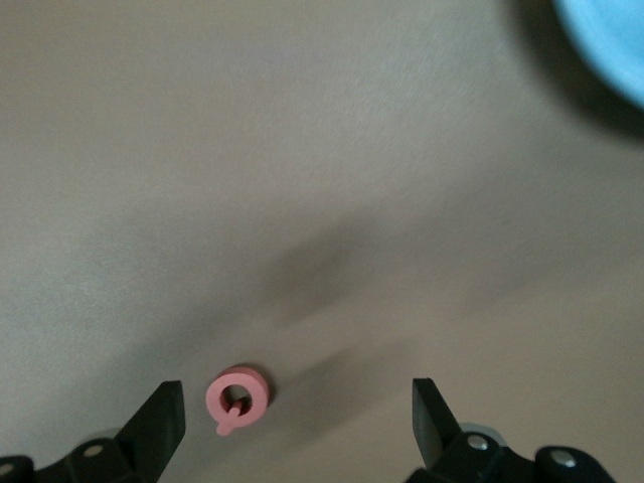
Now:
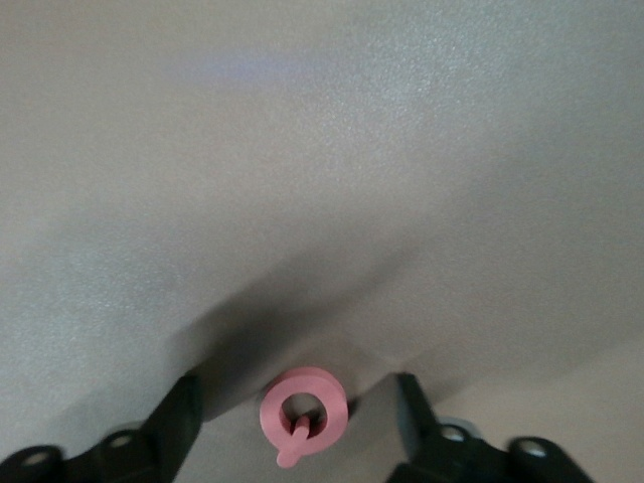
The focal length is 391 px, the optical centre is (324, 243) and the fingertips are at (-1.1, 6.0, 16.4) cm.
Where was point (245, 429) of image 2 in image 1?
[195, 407]
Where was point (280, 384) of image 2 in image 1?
[222, 377]
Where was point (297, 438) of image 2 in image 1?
[231, 415]
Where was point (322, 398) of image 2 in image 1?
[250, 389]
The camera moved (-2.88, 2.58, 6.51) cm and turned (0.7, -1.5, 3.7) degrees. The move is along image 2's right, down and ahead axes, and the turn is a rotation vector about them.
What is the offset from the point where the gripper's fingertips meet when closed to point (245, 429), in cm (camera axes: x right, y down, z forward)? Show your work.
Match in image 1: (195, 407)
Lens distortion: small, but the parallax is too slight for a reliable depth
Depth by eye ≈ 15.0 cm
Right of the camera = (x - centre x) · depth / focal length = (245 - 324) · 15.0 / 391 = -3.0 cm
Down from the camera = (y - centre y) · depth / focal length = (429 - 243) · 15.0 / 391 = 7.1 cm
From the fingertips = (right, down, depth) - fingertips = (-3.0, 7.1, 15.0) - (-1.1, 6.0, 16.4) = (-1.9, 1.1, -1.4) cm
Between the fingers? maybe
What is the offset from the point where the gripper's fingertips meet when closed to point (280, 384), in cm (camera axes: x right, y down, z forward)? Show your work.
Match in image 1: (222, 377)
Lens distortion: small
Corrected for the turn = (222, 377) rotated by (-0.7, 1.5, -3.7) degrees = (241, 387)
Shift in x = 241 - 280 = -39 px
Pixels from centre = 241 - 324 = -83 px
Depth = (focal length · move right - pixels from centre · move ahead) / shift = (391 · (-2.88) - (-83) · 6.51) / (-39) = (-1126.08 - (-540.33)) / (-39) = -585.75 / (-39) = 15.0 cm
Right of the camera = (x - centre x) · depth / focal length = (280 - 324) · 15.0 / 391 = -1.7 cm
Down from the camera = (y - centre y) · depth / focal length = (384 - 243) · 15.0 / 391 = 5.4 cm
From the fingertips = (right, down, depth) - fingertips = (-1.7, 5.4, 15.0) - (-1.1, 6.0, 16.4) = (-0.6, -0.6, -1.4) cm
Between the fingers? yes
